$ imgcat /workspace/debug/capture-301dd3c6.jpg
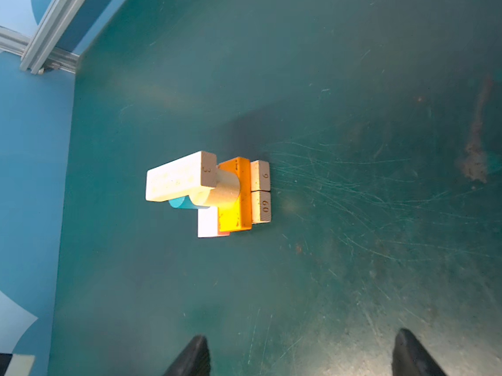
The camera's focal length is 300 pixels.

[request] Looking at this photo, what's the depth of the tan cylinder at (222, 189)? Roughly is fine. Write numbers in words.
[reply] twenty-four centimetres
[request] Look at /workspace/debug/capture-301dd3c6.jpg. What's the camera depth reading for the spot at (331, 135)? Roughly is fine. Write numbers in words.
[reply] twenty-two centimetres
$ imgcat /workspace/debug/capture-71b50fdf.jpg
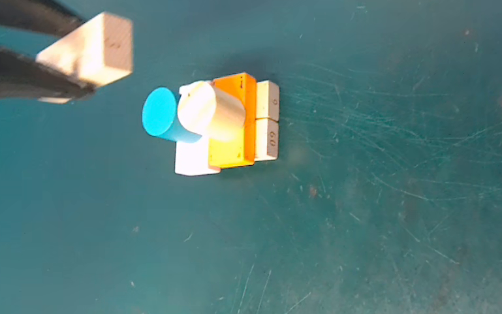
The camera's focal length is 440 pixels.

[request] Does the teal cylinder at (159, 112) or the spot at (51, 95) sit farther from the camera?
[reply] the teal cylinder at (159, 112)
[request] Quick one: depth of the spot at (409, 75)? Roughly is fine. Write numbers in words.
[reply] twenty-six centimetres
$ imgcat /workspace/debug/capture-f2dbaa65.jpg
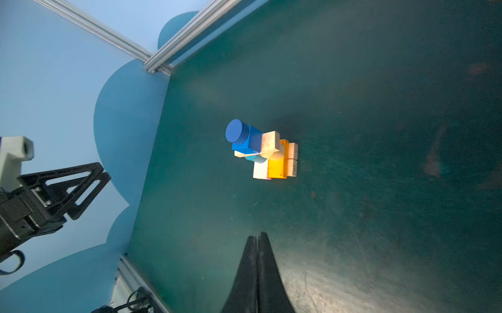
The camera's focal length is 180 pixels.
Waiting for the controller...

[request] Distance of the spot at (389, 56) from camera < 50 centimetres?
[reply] yes
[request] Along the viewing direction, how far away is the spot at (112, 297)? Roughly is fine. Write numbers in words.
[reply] sixty centimetres
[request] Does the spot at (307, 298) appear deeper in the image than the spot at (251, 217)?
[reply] no
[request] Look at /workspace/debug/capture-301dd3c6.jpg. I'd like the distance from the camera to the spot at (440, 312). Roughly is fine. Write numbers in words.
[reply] sixteen centimetres
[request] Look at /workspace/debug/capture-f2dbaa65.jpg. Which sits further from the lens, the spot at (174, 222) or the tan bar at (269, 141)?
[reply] the spot at (174, 222)
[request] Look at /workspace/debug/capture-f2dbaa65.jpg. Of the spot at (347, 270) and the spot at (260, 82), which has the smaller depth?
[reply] the spot at (347, 270)
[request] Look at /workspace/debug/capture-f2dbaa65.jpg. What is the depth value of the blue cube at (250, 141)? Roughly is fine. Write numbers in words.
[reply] twenty-three centimetres
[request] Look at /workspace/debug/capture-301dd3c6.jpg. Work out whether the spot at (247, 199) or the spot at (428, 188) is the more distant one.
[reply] the spot at (247, 199)
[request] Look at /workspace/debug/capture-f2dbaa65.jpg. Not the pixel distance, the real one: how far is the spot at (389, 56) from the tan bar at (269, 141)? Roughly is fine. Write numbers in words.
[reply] nineteen centimetres
